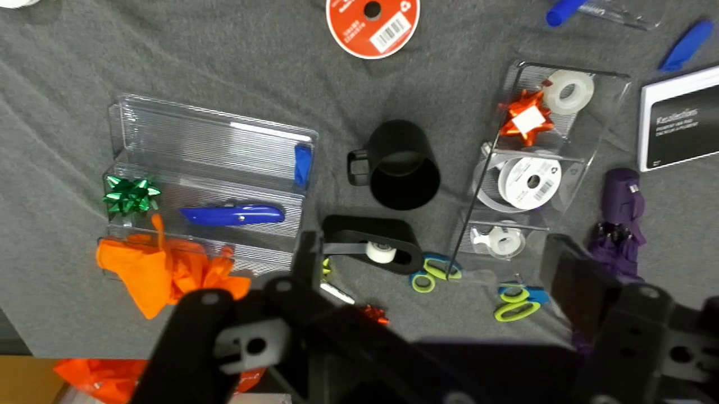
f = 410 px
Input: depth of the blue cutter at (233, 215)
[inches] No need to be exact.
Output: 22
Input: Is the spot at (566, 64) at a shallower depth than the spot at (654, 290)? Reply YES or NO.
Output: NO
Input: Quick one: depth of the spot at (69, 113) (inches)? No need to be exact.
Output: 21
